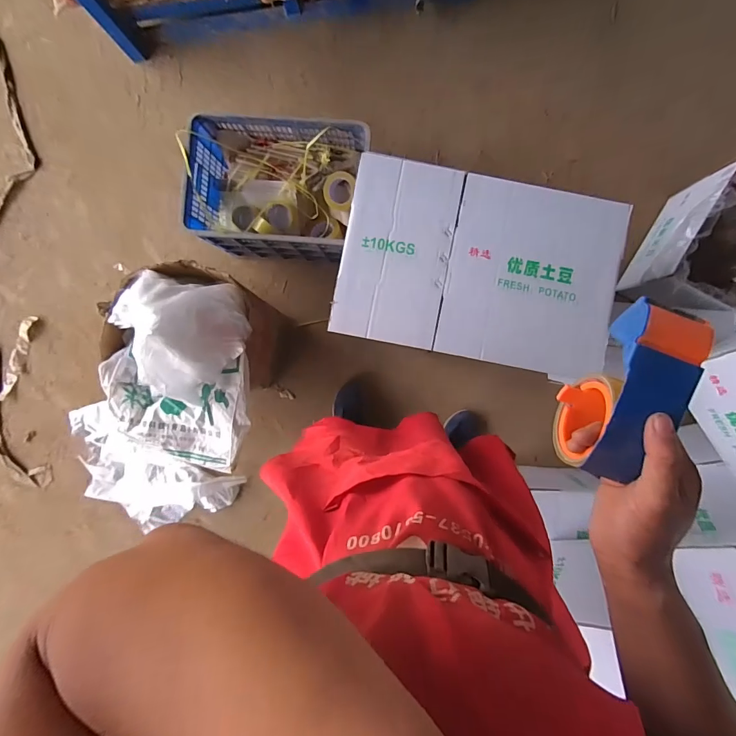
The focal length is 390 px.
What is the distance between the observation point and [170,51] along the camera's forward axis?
1.402 metres

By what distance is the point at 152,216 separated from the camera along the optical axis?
4.805 ft

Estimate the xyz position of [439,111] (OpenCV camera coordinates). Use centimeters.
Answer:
(26.3, -93.3, 134.6)

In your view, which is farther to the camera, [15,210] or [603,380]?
[15,210]

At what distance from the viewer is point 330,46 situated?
1.374 m

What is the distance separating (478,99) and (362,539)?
4.989 ft

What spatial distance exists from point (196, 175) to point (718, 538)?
182.9 cm

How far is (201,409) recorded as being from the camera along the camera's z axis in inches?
45.81

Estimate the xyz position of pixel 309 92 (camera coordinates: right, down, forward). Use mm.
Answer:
(-214, -1029, 1408)

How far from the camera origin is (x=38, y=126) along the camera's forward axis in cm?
145.6

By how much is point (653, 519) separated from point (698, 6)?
2.251 metres

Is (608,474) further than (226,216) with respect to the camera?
No

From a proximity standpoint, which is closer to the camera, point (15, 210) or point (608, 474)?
point (608, 474)

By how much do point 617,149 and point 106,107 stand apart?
206.9 cm

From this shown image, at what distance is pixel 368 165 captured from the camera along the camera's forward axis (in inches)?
33.60

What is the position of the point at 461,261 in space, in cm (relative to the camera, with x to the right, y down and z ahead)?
(21.5, -24.4, 86.5)

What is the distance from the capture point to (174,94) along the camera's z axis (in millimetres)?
1431

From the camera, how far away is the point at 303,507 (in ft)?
1.584

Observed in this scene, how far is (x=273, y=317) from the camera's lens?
4.371 feet

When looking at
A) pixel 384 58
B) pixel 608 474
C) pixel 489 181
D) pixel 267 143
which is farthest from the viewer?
pixel 384 58

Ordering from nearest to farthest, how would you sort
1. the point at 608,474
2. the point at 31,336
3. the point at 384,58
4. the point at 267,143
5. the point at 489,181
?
the point at 608,474, the point at 489,181, the point at 267,143, the point at 384,58, the point at 31,336

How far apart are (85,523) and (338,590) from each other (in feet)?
5.402

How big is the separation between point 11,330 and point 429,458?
173.1 centimetres
